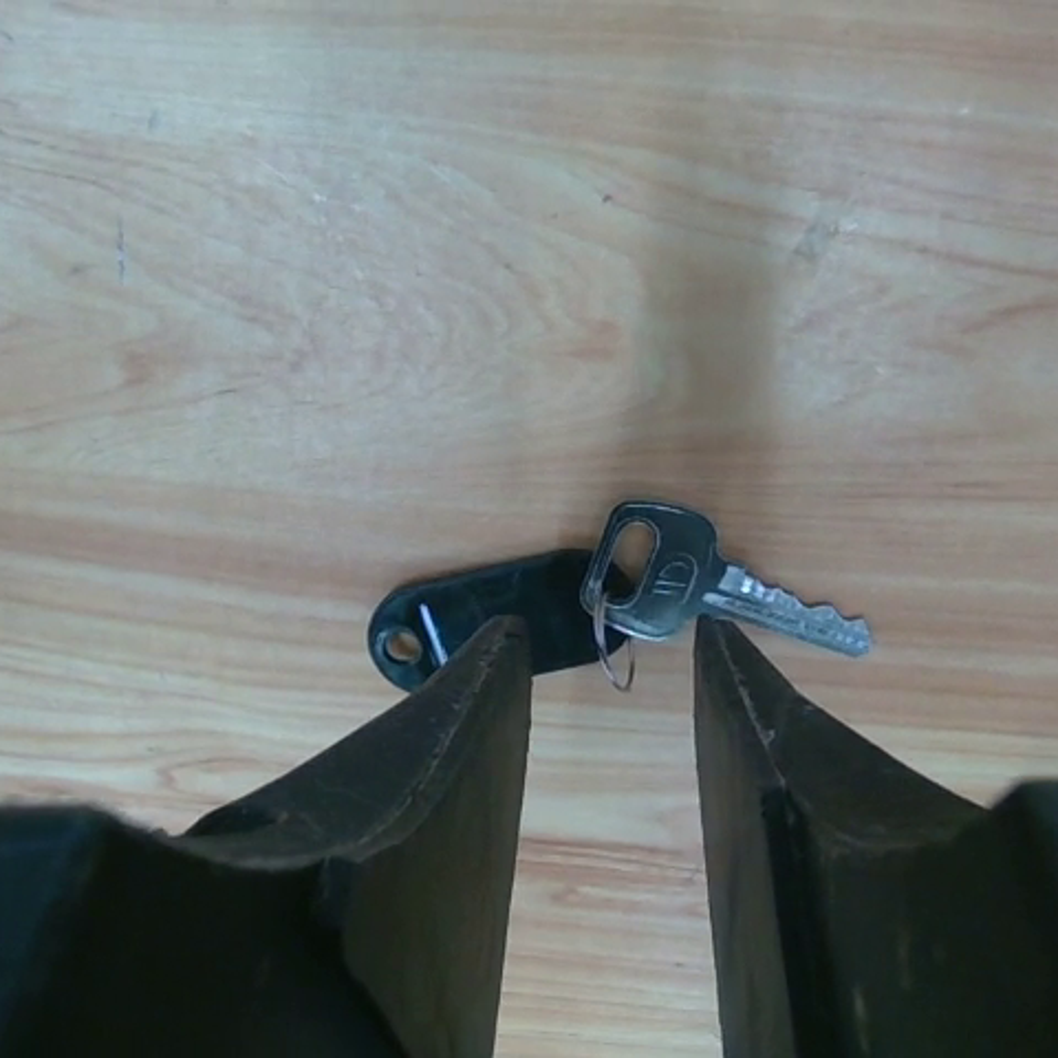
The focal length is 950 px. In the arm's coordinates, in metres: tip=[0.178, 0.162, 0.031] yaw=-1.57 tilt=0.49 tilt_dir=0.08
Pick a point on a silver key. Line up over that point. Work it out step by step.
Silver key: pixel (724, 583)
Going straight down, the gripper lands at: (583, 587)
Offset right in the image ~ 0.025 m
Offset up in the image ~ 0.001 m
Image right, in the arm's axes = (cos(yaw), sin(yaw)) = (cos(-1.57), sin(-1.57)) = (0.001, -1.000)
Image up, in the arm's axes = (-sin(yaw), cos(yaw)) = (1.000, 0.001)
Move = offset right * image right + offset up * image up = 0.025 * (0.001, -1.000) + 0.001 * (1.000, 0.001) = (0.001, -0.025) m
Goal = tip + move = (0.178, 0.162) + (0.001, -0.025) = (0.179, 0.137) m
Distance to move = sqrt(0.001**2 + (-0.025)**2) = 0.025 m
Lined up to begin with (within 0.02 m)? 0.025 >= 0.02, so no
